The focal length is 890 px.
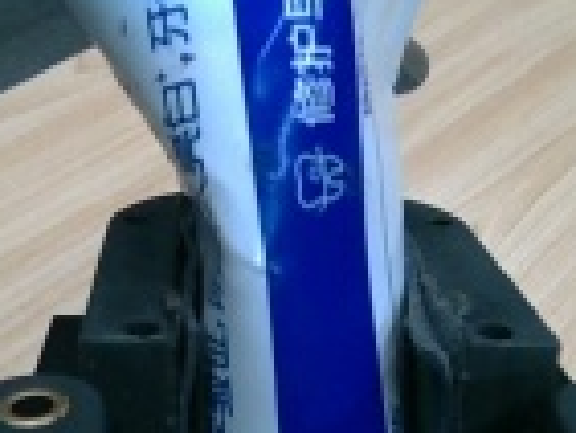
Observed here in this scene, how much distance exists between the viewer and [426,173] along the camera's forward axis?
34.7 centimetres

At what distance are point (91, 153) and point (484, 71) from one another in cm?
17.1

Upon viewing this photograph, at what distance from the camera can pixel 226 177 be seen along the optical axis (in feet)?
0.277

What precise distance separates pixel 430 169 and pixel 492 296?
0.866ft

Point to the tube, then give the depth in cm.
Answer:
[308, 140], 8.5 cm

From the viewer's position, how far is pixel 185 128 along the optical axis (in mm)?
85

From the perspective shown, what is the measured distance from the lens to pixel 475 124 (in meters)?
0.368

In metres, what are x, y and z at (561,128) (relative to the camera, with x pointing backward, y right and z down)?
(-0.371, 0.109, -0.035)

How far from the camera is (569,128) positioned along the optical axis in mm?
371

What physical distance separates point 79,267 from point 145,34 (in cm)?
22.8

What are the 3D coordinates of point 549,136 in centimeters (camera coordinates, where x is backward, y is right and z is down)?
(-36.6, 10.3, -3.2)

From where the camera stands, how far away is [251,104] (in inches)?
3.31

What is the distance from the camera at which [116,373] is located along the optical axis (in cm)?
7.6

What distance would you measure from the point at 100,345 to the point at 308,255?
2.2 cm

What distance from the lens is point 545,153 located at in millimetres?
360
